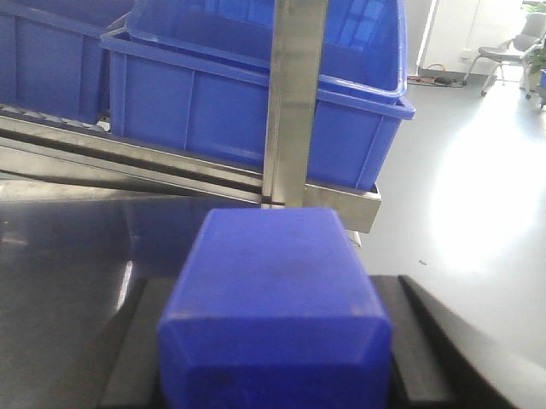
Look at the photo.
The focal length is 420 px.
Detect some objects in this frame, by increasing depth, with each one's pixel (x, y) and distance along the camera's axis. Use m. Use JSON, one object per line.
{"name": "blue plastic bin", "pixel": [267, 308], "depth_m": 0.073}
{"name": "metal shelf rack", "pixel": [31, 146], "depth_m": 0.627}
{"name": "blue plastic bin", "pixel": [159, 96], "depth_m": 0.634}
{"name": "blue plastic bin", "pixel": [53, 61], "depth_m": 0.667}
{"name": "blue plastic bin", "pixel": [364, 49], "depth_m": 0.879}

